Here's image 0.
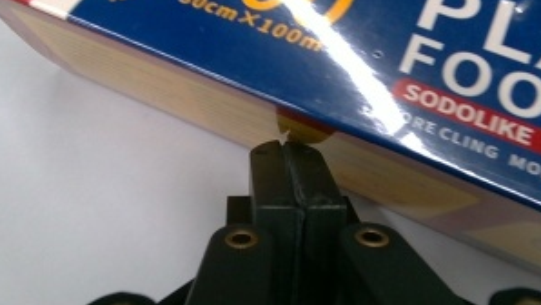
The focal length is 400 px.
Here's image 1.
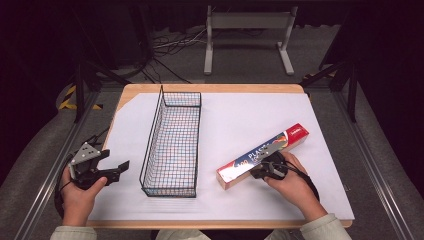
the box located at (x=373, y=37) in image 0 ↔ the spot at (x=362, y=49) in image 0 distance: 0.4 cm
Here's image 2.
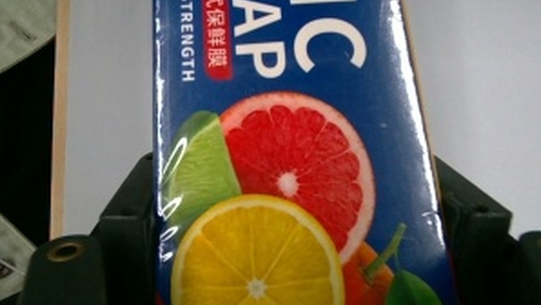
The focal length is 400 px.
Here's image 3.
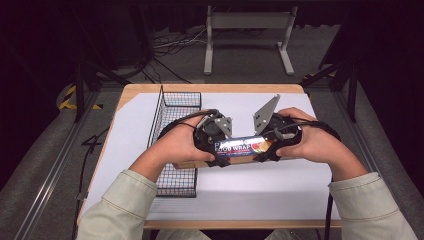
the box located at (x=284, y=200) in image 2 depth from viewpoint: 7.5 cm
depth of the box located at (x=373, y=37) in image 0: 8.1 cm
